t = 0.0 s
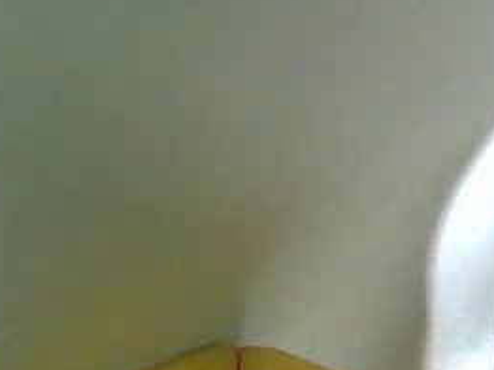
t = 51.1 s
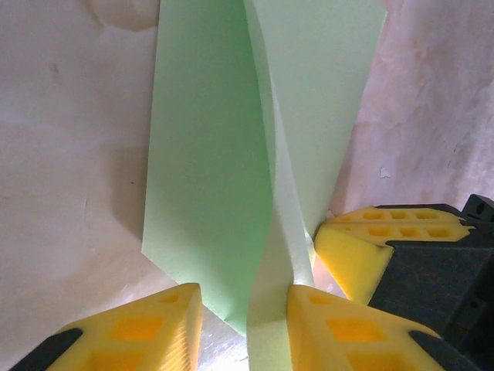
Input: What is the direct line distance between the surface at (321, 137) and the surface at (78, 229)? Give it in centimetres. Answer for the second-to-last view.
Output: ~3.3 cm
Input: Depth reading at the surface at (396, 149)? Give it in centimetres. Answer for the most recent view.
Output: ~18.6 cm
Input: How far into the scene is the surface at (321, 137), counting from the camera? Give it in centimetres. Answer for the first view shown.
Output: ~9.0 cm
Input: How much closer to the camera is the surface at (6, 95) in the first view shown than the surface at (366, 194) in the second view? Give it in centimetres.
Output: 11.7 cm
